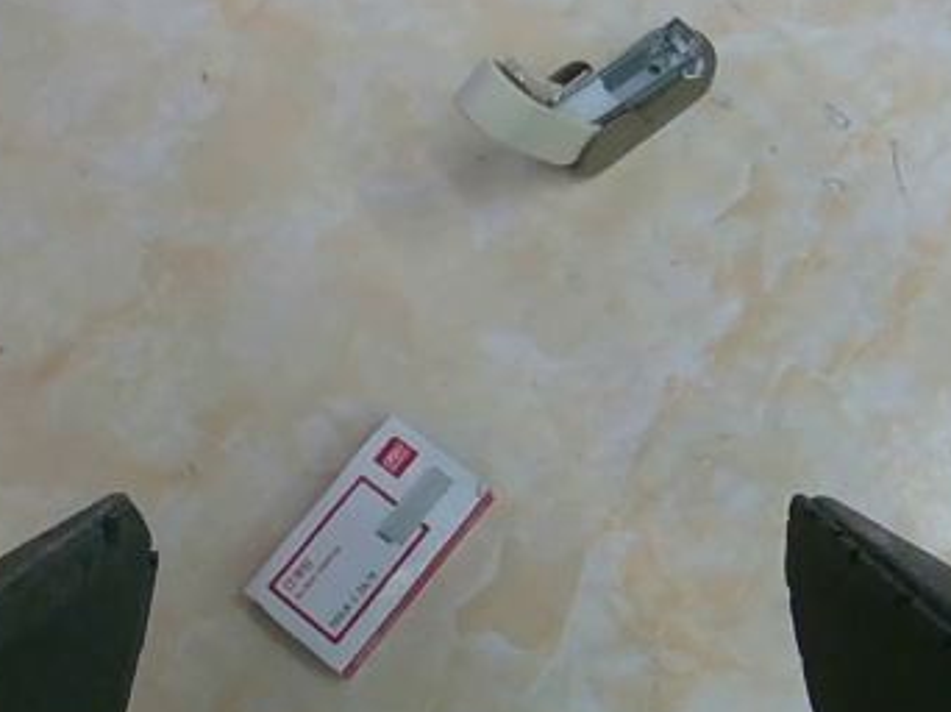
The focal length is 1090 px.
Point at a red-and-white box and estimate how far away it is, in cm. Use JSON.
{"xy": [396, 513], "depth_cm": 31.6}
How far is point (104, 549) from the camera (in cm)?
13.2
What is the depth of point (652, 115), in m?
0.35
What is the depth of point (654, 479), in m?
0.33
